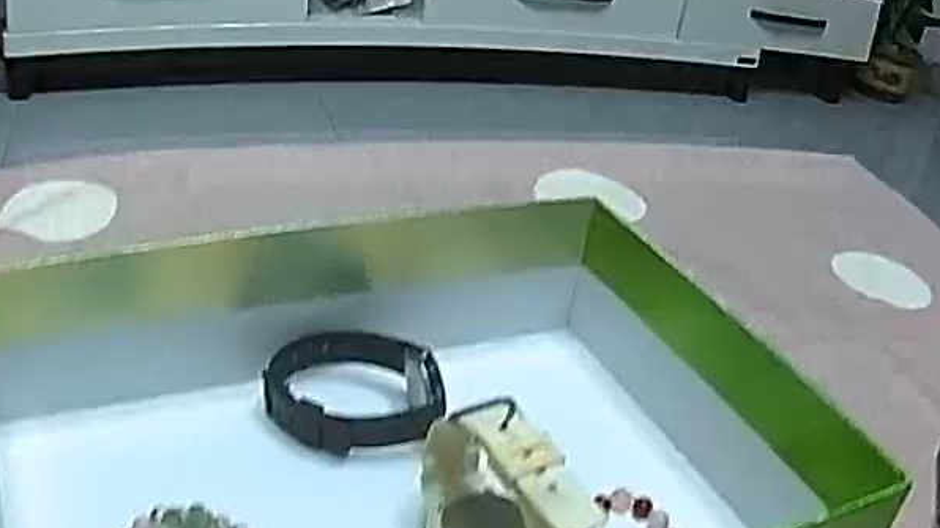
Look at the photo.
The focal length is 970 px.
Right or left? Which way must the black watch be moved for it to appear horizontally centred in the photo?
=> right
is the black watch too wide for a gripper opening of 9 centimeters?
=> no
